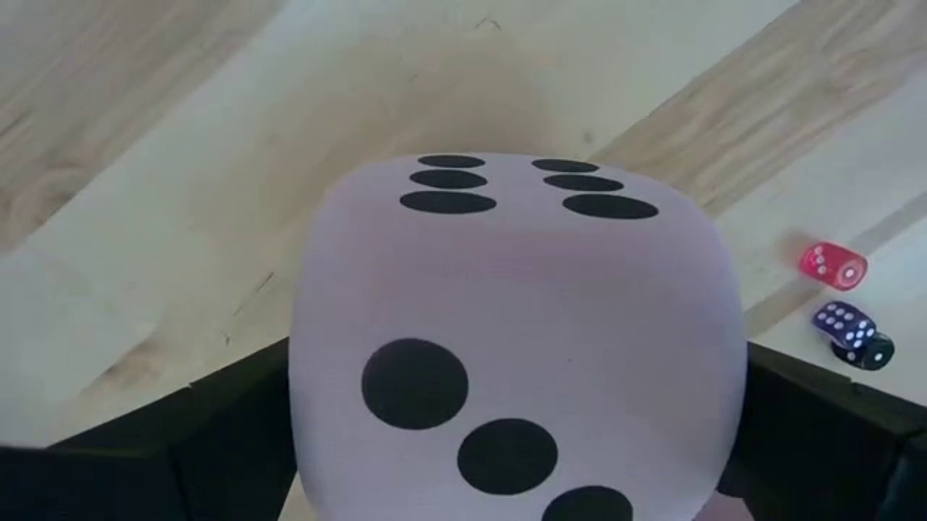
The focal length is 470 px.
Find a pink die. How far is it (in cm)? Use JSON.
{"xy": [516, 340], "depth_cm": 6.8}
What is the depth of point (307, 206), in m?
0.14
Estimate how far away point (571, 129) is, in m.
0.15
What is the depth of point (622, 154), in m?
0.15
